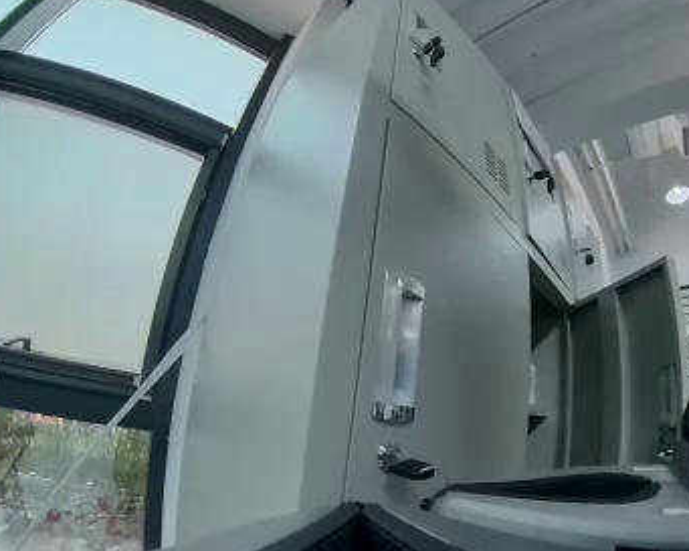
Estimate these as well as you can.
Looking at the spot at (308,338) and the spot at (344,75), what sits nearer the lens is the spot at (308,338).
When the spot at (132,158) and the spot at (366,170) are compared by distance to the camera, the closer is the spot at (366,170).
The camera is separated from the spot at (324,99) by 35.6 cm.
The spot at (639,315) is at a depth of 37.0 cm.
